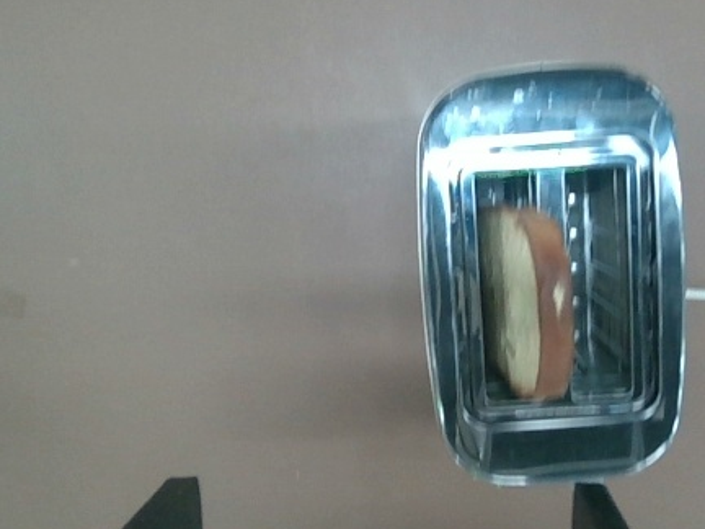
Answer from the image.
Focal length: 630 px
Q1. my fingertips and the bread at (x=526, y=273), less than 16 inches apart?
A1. Yes

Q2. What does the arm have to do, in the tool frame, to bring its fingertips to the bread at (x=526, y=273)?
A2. Right by 2.4 inches, up by 1.4 inches, forward by 6.9 inches

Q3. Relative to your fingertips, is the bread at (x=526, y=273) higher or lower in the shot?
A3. Higher

